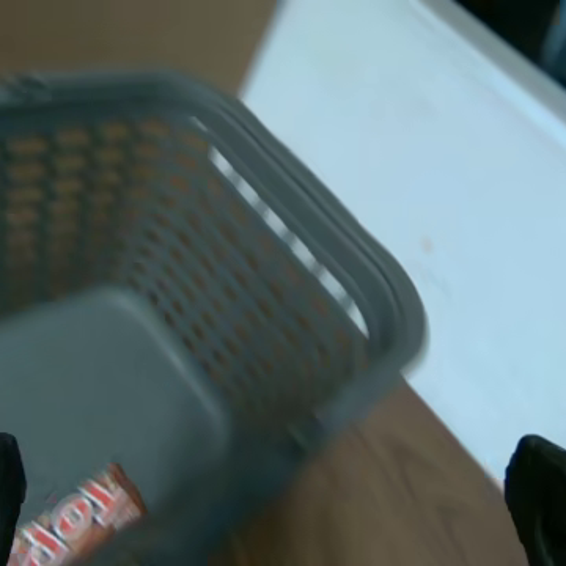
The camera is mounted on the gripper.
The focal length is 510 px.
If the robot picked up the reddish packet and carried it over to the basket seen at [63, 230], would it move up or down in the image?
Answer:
Up
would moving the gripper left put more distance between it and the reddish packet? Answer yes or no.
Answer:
No
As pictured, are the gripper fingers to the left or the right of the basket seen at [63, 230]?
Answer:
Right
